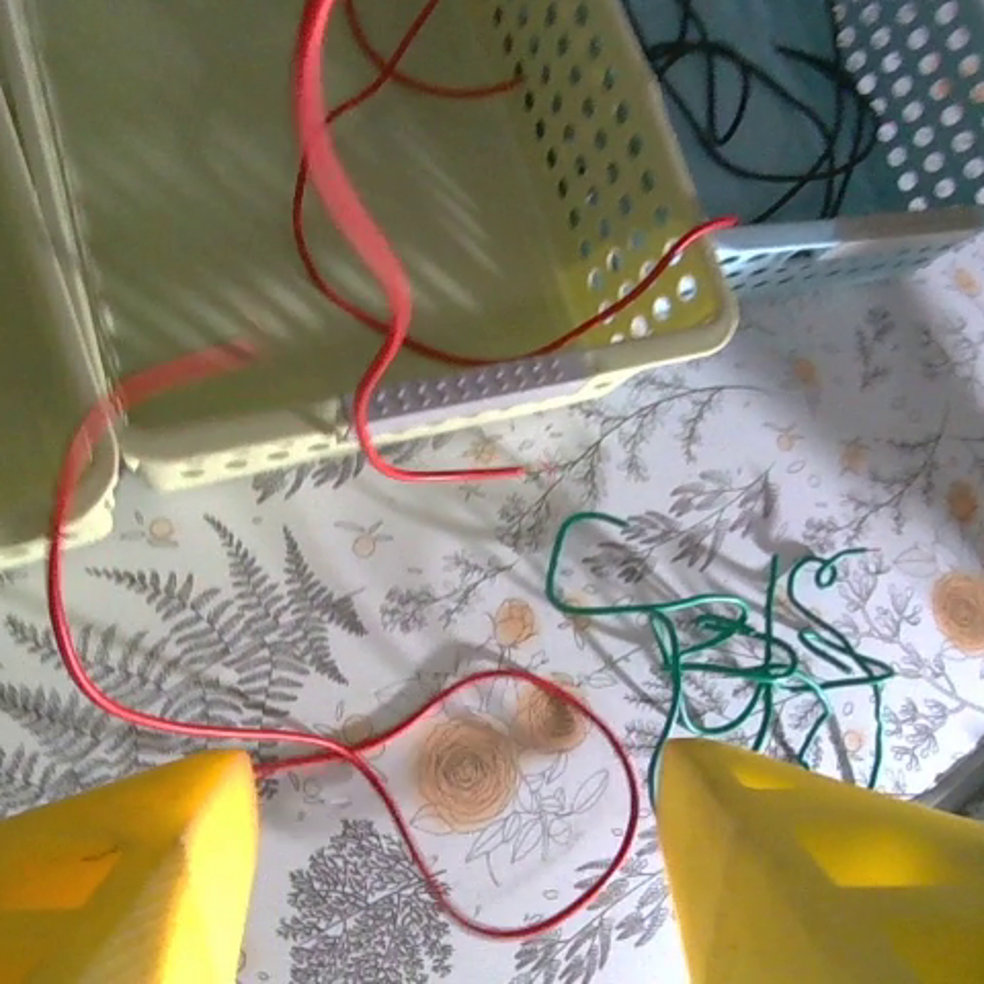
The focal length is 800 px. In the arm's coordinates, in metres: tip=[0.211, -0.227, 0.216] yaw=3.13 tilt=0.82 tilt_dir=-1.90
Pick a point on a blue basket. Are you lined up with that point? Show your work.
Blue basket: at (960, 165)
Going straight down, the gripper lands at: (276, 767)
Gap right in the image ~ 0.310 m
Gap up in the image ~ 0.275 m
Image right, in the arm's axes = (cos(yaw), sin(yaw)) = (cos(3.13), sin(3.13)) = (-1.000, 0.012)
Image up, in the arm's axes = (-sin(yaw), cos(yaw)) = (-0.012, -1.000)
Move = gap right * image right + gap up * image up = 0.310 * (-1.000, 0.012) + 0.275 * (-0.012, -1.000) = (-0.313, -0.271) m
Goal = tip + move = (0.211, -0.227) + (-0.313, -0.271) = (-0.102, -0.498) m
Distance to move = sqrt((-0.313)**2 + (-0.271)**2) = 0.414 m
Lined up (within 0.02 m)? 0.414 >= 0.02, so no
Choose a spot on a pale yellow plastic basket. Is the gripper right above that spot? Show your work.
Pale yellow plastic basket: at (527, 203)
Going straight down, the gripper lands at: (276, 767)
Gap right in the image ~ 0.096 m
Gap up in the image ~ 0.236 m
Image right, in the arm's axes = (cos(yaw), sin(yaw)) = (cos(3.13), sin(3.13)) = (-1.000, 0.012)
Image up, in the arm's axes = (-sin(yaw), cos(yaw)) = (-0.012, -1.000)
Move = gap right * image right + gap up * image up = 0.096 * (-1.000, 0.012) + 0.236 * (-0.012, -1.000) = (-0.099, -0.235) m
Goal = tip + move = (0.211, -0.227) + (-0.099, -0.235) = (0.112, -0.462) m
Distance to move = sqrt((-0.099)**2 + (-0.235)**2) = 0.255 m
Lined up (within 0.02 m)? 0.255 >= 0.02, so no
